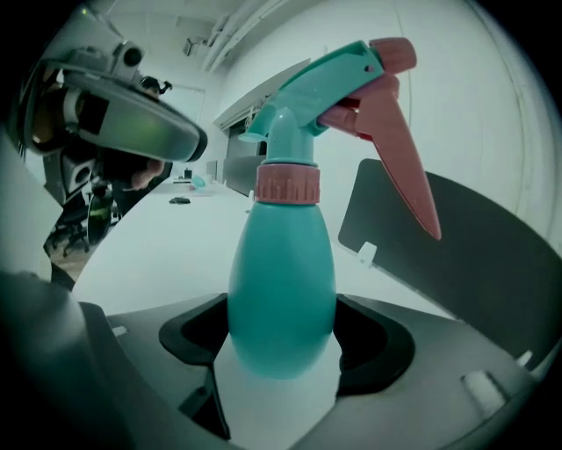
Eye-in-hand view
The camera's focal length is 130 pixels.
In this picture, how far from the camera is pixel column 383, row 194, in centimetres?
26.8 cm.
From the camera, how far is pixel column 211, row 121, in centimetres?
258.7 cm.
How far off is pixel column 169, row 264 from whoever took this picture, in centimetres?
19.3 cm.
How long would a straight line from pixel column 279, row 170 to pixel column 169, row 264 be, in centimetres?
25.7 cm.
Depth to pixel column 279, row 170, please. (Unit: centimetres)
7.1 cm.
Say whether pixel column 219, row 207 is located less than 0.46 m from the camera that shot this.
No.
